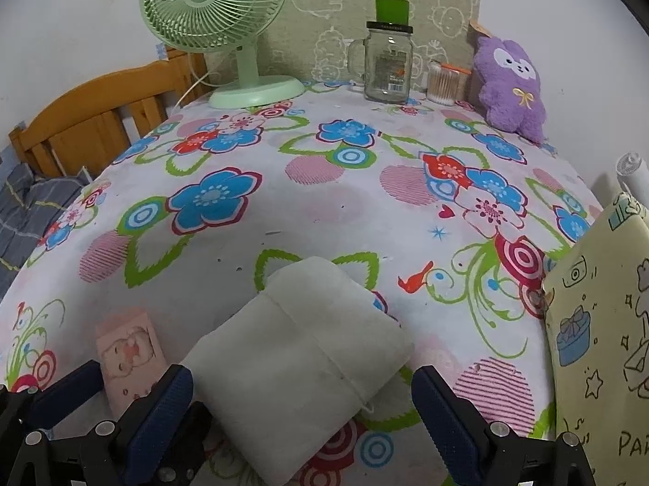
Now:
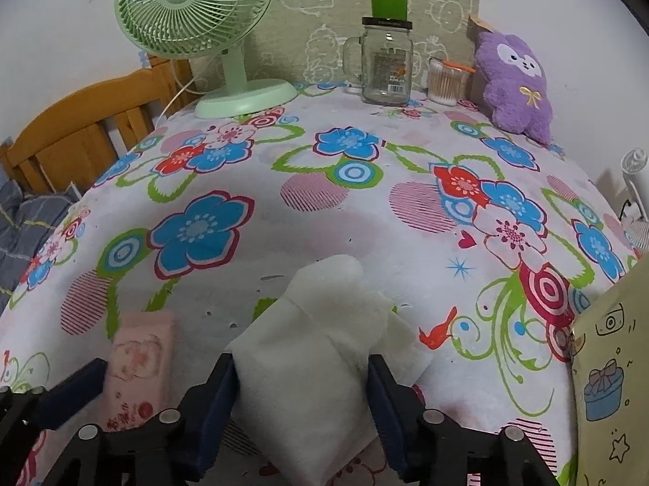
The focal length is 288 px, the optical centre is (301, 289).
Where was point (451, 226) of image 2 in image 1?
[434, 200]
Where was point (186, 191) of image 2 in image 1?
[201, 167]
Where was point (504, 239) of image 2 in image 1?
[482, 214]
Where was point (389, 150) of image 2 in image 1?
[384, 140]
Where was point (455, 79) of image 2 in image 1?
[452, 80]
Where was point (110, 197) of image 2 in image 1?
[129, 172]
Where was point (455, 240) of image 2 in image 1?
[435, 211]
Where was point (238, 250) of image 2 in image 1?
[246, 212]
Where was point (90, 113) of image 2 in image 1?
[106, 101]
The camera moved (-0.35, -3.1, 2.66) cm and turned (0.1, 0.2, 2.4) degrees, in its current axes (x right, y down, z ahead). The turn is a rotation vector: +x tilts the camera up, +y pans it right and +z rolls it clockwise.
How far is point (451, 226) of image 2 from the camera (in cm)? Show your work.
Same point in image 1: (434, 200)
Lens distortion: too large to triangulate
Estimated depth ≈ 18.1 cm
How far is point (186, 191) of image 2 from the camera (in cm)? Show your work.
Same point in image 1: (201, 167)
Lens distortion: too large to triangulate
Estimated depth ≈ 23.6 cm
